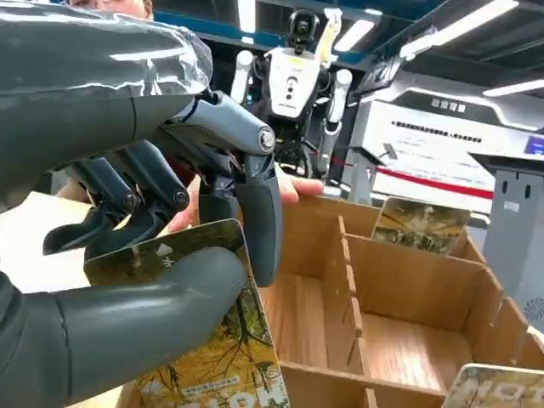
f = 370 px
- viewer distance to pixel (292, 155): 2.4 meters
- viewer distance to pixel (427, 260): 0.2 meters
- viewer distance to pixel (289, 72): 2.1 meters
- viewer distance to pixel (298, 54): 2.2 meters
- viewer distance to pixel (433, 215): 0.2 meters
